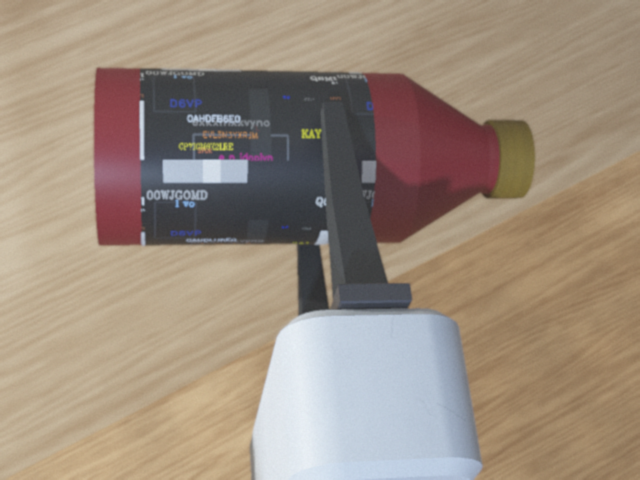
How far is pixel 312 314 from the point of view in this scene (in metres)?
0.276

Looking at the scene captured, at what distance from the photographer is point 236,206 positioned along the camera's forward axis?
13.47 inches

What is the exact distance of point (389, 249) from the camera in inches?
63.89

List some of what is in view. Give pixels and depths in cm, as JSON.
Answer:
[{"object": "bottle", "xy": [270, 155], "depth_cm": 33.8}]

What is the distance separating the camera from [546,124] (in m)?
1.743

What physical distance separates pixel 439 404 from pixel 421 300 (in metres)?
0.457

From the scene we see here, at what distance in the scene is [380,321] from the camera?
0.902 ft

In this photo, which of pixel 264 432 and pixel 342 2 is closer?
pixel 264 432

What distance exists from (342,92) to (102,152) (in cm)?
8.4

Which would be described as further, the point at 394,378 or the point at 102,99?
the point at 102,99

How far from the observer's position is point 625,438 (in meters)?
0.672

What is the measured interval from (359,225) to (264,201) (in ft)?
0.160

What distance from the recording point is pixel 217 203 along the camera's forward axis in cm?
34.1

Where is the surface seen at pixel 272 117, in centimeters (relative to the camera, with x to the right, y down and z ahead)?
(-1.6, -4.1, 34.0)

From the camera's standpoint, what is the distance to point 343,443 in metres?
0.256

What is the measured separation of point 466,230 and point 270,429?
1.366 m

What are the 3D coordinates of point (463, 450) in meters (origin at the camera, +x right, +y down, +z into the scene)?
(0.037, 0.054, 0.261)

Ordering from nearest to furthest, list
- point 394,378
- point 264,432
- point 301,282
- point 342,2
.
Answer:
point 394,378
point 264,432
point 301,282
point 342,2
